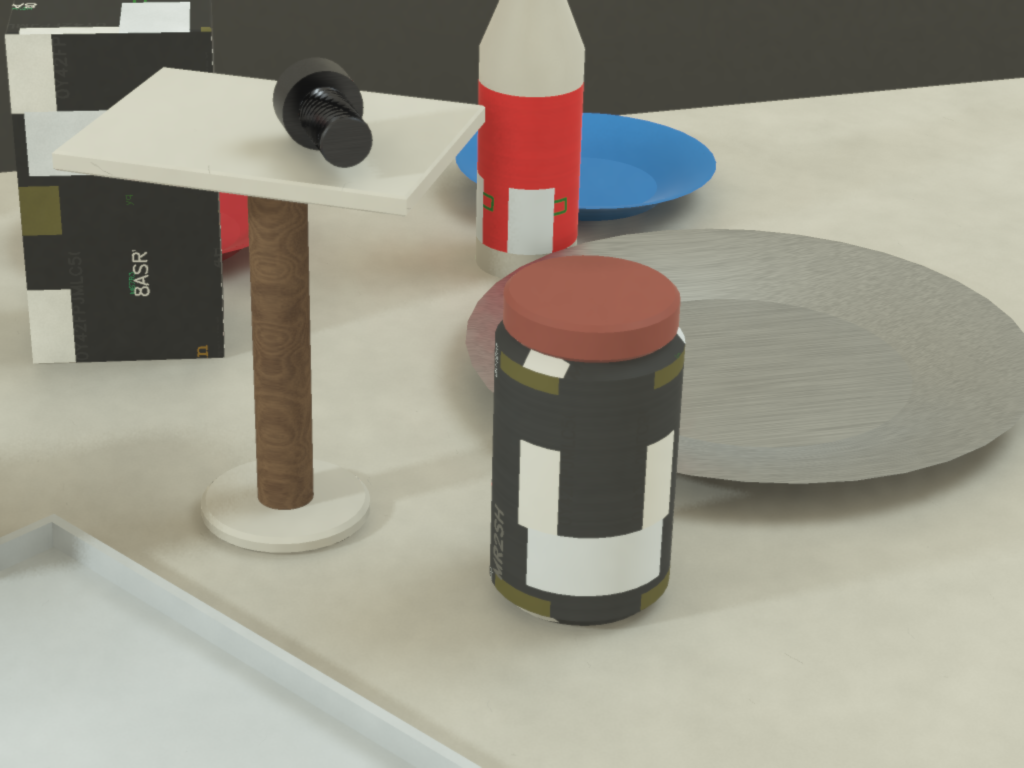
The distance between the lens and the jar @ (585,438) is 0.795 m.
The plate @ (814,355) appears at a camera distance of 1.045 m.
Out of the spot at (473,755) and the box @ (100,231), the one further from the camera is the box @ (100,231).
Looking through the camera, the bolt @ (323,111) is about 0.782 m away.
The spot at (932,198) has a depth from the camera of 1.237 m.
